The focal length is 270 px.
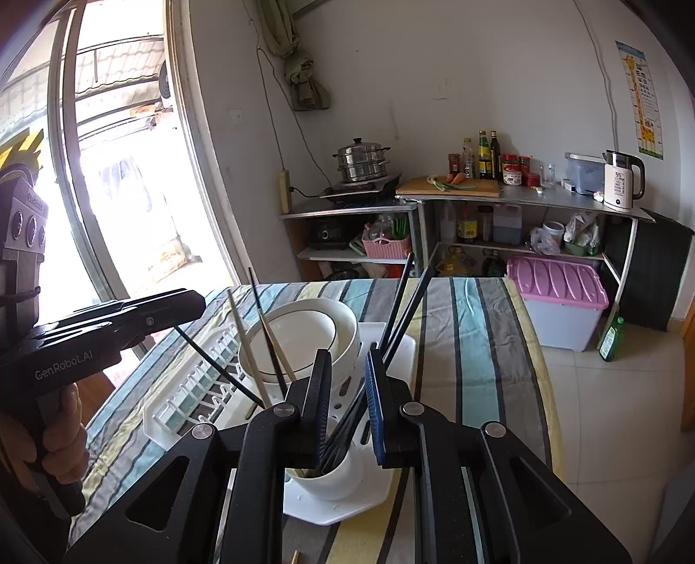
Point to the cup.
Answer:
(330, 477)

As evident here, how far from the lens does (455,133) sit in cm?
115.0

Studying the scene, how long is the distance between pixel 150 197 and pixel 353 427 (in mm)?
2908

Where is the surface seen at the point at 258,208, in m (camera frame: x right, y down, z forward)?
(-0.439, -0.415, 1.258)

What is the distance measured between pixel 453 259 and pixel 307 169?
0.994 metres

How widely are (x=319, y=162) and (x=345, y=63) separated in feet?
2.255

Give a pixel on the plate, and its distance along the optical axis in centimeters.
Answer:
[304, 343], 34.4 centimeters

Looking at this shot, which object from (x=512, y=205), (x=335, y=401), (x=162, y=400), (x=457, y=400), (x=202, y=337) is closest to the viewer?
(x=457, y=400)

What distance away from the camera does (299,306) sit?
0.378m

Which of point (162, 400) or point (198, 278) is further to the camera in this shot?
point (198, 278)

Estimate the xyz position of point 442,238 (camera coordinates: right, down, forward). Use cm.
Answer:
(52.4, -28.6, 136.6)

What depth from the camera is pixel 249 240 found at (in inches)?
49.19

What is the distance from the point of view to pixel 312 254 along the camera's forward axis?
149.9 cm

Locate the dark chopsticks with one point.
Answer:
(412,312)

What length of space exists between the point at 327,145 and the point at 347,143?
0.142 metres

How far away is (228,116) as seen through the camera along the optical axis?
98.1 cm

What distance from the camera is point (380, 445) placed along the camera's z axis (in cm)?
6.8

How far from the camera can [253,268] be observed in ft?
4.264

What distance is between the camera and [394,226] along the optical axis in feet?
3.921

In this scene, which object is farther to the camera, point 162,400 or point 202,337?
point 202,337
